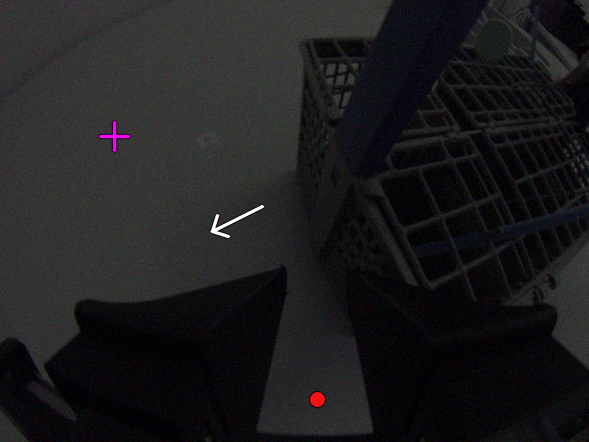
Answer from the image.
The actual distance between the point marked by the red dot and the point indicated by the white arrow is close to 14.3 centimeters.
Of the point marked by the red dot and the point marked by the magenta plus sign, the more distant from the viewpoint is the point marked by the magenta plus sign.
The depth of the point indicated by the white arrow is 20.5 centimeters.
